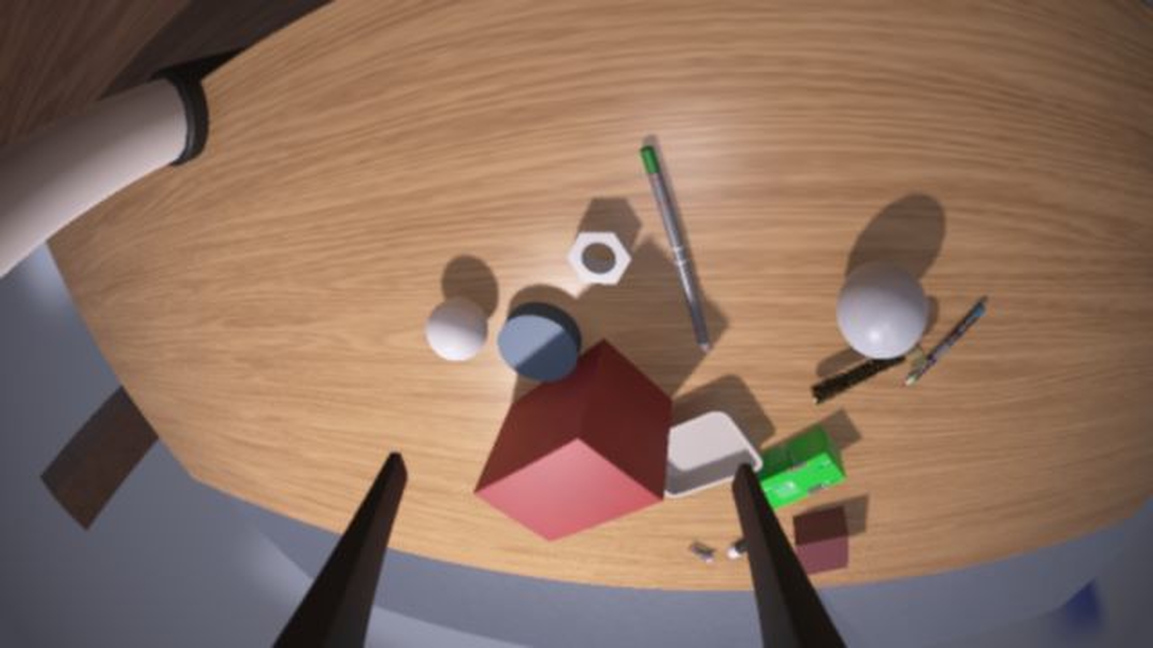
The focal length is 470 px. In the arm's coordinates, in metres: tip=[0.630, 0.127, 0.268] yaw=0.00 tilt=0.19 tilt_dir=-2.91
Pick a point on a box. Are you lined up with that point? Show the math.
Box: at (581, 449)
Spot straight below the gripper: (632, 227)
Offset right in the image ≈ -0.010 m
Offset up in the image ≈ -0.091 m
Image right, in the arm's axes = (cos(yaw), sin(yaw)) = (cos(0.00), sin(0.00)) = (1.000, 0.000)
Image up, in the arm's axes = (-sin(yaw), cos(yaw)) = (0.000, 1.000)
Move = offset right * image right + offset up * image up = -0.010 * (1.000, 0.000) + (-0.091) * (0.000, 1.000) = (-0.010, -0.091) m
Target = tip + move = (0.630, 0.127) + (-0.010, -0.091) = (0.620, 0.036) m
Distance to move = sqrt((-0.010)^2 + (-0.091)^2) = 0.092 m
Lined up (within 0.02 m)? 0.092 >= 0.02, so no
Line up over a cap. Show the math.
Cap: at (539, 341)
Spot straight below the gripper: (632, 227)
Offset right in the image ≈ -0.052 m
Offset up in the image ≈ -0.080 m
Image right, in the arm's axes = (cos(yaw), sin(yaw)) = (cos(0.00), sin(0.00)) = (1.000, 0.000)
Image up, in the arm's axes = (-sin(yaw), cos(yaw)) = (0.000, 1.000)
Move = offset right * image right + offset up * image up = -0.052 * (1.000, 0.000) + (-0.080) * (0.000, 1.000) = (-0.052, -0.080) m
Target = tip + move = (0.630, 0.127) + (-0.052, -0.080) = (0.578, 0.047) m
Distance to move = sqrt((-0.052)^2 + (-0.080)^2) = 0.095 m
Already lined up (within 0.02 m)? 0.095 >= 0.02, so no
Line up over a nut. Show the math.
Nut: at (593, 265)
Spot straight below the gripper: (632, 227)
Offset right in the image ≈ -0.020 m
Offset up in the image ≈ -0.024 m
Image right, in the arm's axes = (cos(yaw), sin(yaw)) = (cos(0.00), sin(0.00)) = (1.000, 0.000)
Image up, in the arm's axes = (-sin(yaw), cos(yaw)) = (0.000, 1.000)
Move = offset right * image right + offset up * image up = -0.020 * (1.000, 0.000) + (-0.024) * (0.000, 1.000) = (-0.020, -0.024) m
Target = tip + move = (0.630, 0.127) + (-0.020, -0.024) = (0.610, 0.103) m
Distance to move = sqrt((-0.020)^2 + (-0.024)^2) = 0.031 m
Already lined up (within 0.02 m)? 0.031 >= 0.02, so no
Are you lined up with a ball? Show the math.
Ball: at (456, 328)
Spot straight below the gripper: (632, 227)
Offset right in the image ≈ -0.101 m
Offset up in the image ≈ -0.064 m
Image right, in the arm's axes = (cos(yaw), sin(yaw)) = (cos(0.00), sin(0.00)) = (1.000, 0.000)
Image up, in the arm's axes = (-sin(yaw), cos(yaw)) = (0.000, 1.000)
Move = offset right * image right + offset up * image up = -0.101 * (1.000, 0.000) + (-0.064) * (0.000, 1.000) = (-0.101, -0.064) m
Target = tip + move = (0.630, 0.127) + (-0.101, -0.064) = (0.529, 0.063) m
Distance to move = sqrt((-0.101)^2 + (-0.064)^2) = 0.120 m
Lined up (within 0.02 m)? 0.120 >= 0.02, so no
